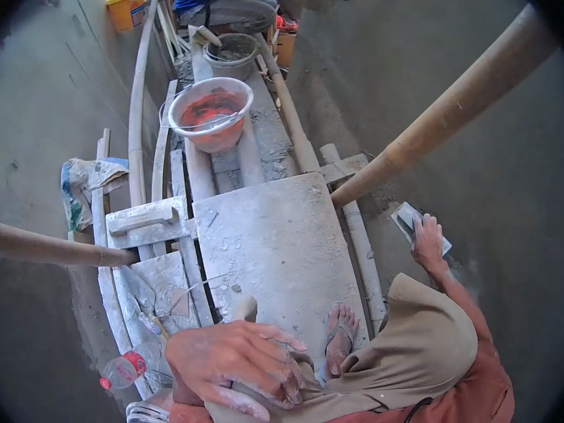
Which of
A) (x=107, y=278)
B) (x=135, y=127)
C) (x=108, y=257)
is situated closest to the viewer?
(x=108, y=257)

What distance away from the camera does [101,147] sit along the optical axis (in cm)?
70.4

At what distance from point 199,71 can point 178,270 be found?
34.83 inches

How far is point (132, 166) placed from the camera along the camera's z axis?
0.73m

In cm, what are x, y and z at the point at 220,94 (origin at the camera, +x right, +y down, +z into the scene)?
(-19.5, -38.2, 61.3)

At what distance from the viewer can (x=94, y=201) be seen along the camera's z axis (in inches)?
24.33

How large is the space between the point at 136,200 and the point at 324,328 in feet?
2.65

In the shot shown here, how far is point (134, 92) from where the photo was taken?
775mm

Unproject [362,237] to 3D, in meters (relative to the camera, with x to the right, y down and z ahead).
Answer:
(0.303, 0.095, 0.773)

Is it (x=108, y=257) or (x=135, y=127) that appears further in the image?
(x=135, y=127)

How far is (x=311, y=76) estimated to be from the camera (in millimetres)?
1079

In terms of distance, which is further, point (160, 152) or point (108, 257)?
point (160, 152)

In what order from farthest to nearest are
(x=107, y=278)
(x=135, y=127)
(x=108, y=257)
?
(x=135, y=127) > (x=107, y=278) > (x=108, y=257)

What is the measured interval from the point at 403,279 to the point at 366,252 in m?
0.49

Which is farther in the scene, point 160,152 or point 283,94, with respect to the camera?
point 283,94

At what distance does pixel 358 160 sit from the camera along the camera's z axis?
0.78 m

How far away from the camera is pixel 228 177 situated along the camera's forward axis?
0.77m

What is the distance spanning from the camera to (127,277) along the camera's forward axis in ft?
1.95

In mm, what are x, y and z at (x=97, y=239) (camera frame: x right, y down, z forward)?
(-698, 99, 596)

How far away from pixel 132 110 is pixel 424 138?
1.11 m

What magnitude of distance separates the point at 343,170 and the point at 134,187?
81.1cm

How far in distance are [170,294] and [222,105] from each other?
66.0 centimetres

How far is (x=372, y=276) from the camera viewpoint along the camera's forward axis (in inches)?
29.35
